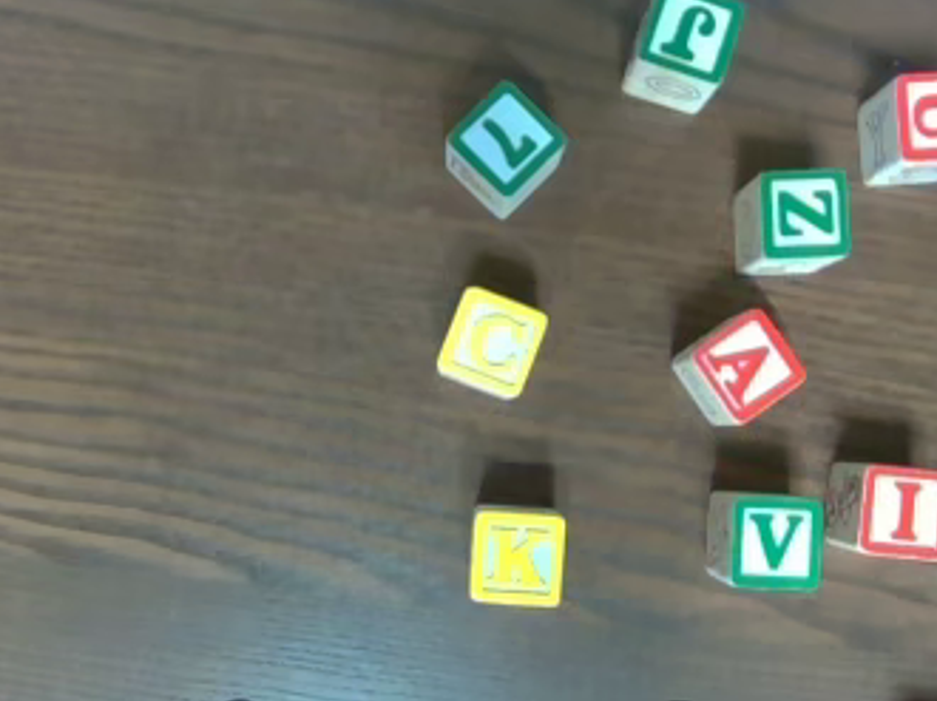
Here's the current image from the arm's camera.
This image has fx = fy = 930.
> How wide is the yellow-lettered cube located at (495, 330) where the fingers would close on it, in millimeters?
28 millimeters
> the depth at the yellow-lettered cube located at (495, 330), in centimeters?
30.7 centimeters
